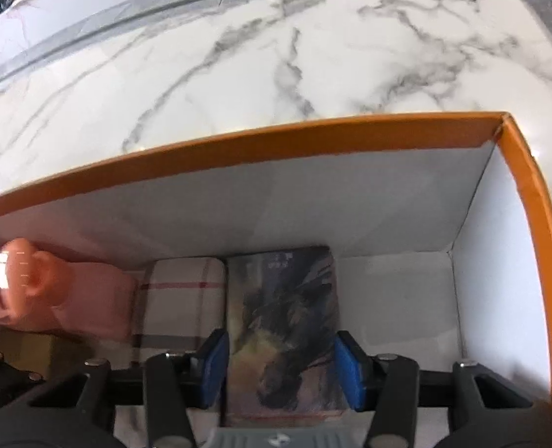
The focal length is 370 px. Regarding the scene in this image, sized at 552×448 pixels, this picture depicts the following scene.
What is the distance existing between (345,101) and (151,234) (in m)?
0.173

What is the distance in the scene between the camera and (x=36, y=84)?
17.18 inches

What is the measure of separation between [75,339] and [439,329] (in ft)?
0.717

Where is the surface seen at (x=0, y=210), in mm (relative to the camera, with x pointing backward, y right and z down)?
(-155, -146, -10)

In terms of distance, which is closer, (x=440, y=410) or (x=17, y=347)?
(x=440, y=410)

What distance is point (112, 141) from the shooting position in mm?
312

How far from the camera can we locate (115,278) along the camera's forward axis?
19.9cm

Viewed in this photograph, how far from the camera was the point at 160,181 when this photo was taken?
5.54 inches

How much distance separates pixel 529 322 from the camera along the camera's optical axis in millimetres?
92

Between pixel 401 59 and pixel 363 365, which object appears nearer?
pixel 363 365

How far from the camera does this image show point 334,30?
312 millimetres

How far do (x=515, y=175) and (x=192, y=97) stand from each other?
27.7 centimetres

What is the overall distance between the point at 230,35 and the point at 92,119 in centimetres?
16.6

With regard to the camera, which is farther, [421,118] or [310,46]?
[310,46]

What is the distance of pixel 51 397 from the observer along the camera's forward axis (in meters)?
0.064

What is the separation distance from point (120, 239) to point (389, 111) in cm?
20.1

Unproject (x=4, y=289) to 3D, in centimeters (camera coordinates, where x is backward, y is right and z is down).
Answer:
(-13.6, -12.7, 2.8)

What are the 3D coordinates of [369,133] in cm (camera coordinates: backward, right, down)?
(-11.5, 3.0, -3.0)

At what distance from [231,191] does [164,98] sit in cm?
22.1

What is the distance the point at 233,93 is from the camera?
11.78 inches

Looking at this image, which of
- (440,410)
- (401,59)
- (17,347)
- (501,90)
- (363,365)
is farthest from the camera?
(401,59)

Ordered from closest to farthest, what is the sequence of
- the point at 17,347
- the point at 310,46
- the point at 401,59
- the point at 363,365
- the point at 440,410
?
the point at 363,365
the point at 440,410
the point at 17,347
the point at 401,59
the point at 310,46

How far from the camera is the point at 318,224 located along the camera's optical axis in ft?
0.563
